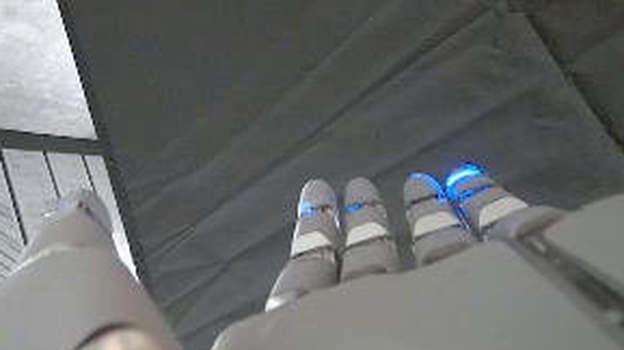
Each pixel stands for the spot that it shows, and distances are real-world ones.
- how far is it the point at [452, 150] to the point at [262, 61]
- 34.0 cm
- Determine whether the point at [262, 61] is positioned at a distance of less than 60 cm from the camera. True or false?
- False
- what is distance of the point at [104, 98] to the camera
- 101.4 cm
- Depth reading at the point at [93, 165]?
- 192.6 cm
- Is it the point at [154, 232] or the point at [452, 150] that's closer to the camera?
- The point at [452, 150]
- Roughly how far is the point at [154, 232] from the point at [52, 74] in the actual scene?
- 93.5 cm
